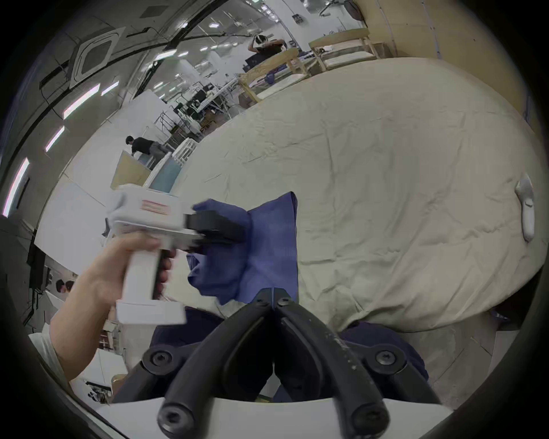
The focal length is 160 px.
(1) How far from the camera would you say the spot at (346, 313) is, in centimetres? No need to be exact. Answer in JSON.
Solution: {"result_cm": 19}
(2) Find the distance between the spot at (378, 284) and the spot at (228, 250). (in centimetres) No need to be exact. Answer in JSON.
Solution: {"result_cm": 26}
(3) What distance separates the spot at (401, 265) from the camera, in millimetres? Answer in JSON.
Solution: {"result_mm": 174}
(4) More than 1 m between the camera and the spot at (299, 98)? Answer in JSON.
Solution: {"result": false}
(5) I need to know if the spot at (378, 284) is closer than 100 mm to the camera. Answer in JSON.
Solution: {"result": false}
